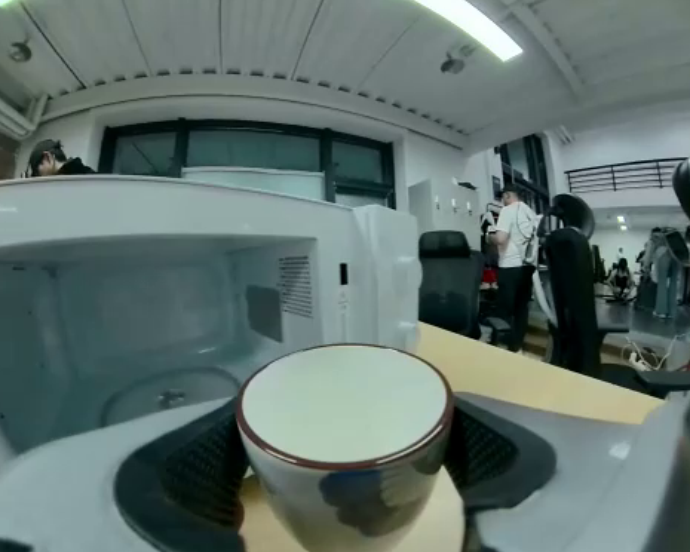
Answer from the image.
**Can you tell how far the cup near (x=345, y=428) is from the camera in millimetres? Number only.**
84

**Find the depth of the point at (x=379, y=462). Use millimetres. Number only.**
68

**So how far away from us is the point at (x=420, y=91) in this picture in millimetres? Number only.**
2109

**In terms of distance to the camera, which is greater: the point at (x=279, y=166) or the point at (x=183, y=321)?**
point at (x=279, y=166)

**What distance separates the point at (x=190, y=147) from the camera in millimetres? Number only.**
2039

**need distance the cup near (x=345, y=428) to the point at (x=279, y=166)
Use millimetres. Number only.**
2828

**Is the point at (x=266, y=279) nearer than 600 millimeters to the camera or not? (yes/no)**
yes

